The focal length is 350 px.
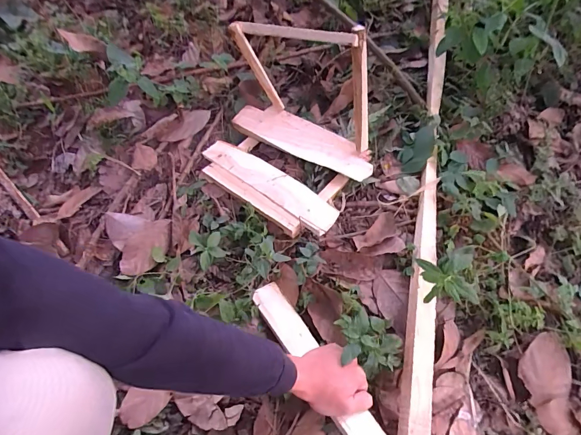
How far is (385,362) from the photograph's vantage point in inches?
21.44

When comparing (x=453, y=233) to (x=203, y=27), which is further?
(x=203, y=27)

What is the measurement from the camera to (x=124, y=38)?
3.323 ft

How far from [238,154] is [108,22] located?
622mm

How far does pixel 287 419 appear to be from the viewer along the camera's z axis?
1.864 feet

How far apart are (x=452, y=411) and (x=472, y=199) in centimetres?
35.1

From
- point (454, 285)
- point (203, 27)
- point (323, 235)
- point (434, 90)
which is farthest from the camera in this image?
point (203, 27)

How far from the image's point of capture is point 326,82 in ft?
2.888

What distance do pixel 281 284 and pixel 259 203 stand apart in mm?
166

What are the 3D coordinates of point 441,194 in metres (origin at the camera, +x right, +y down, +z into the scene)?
(0.293, -0.044, 0.686)

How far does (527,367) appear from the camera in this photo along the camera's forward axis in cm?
55.7

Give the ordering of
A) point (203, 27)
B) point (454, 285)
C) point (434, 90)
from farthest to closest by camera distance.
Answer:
point (203, 27) → point (434, 90) → point (454, 285)

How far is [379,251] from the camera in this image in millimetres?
662

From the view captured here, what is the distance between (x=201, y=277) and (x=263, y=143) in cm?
33.9

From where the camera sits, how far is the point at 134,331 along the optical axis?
0.304 m

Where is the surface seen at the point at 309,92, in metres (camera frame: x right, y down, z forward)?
(0.050, -0.324, 0.915)

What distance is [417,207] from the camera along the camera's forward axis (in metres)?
0.697

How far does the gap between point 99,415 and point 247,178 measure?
55.9cm

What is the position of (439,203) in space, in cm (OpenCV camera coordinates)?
(28.9, -2.8, 68.7)

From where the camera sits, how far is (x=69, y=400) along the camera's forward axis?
0.232m

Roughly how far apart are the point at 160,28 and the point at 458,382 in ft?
3.496

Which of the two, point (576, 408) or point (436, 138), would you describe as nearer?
point (576, 408)
